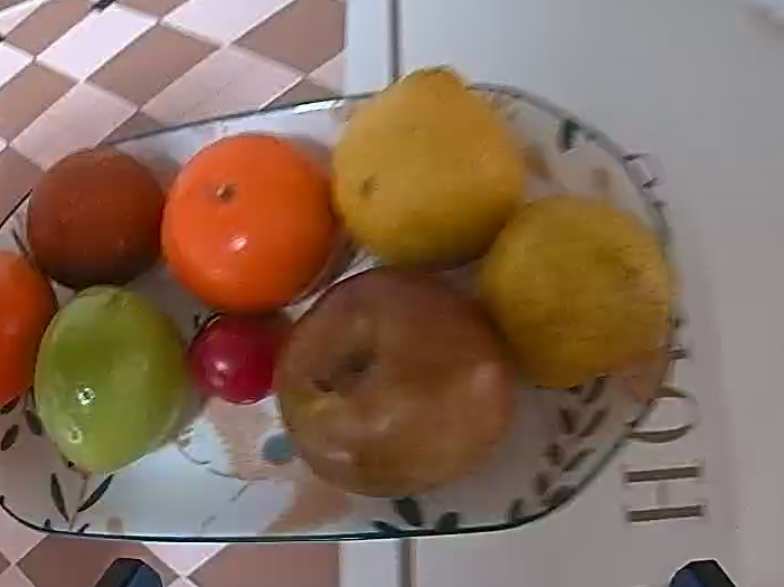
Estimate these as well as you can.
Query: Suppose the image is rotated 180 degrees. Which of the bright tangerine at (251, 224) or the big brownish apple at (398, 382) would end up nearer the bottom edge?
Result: the bright tangerine
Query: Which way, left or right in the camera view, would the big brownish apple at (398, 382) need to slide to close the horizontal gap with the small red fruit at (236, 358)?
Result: left
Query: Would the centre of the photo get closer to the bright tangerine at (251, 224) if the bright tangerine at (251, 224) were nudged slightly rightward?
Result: yes
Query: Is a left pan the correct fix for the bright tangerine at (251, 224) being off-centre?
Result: yes
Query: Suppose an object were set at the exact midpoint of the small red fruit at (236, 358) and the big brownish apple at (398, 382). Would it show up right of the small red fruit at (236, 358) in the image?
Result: yes
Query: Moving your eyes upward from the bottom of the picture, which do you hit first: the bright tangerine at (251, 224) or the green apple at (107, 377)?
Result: the green apple
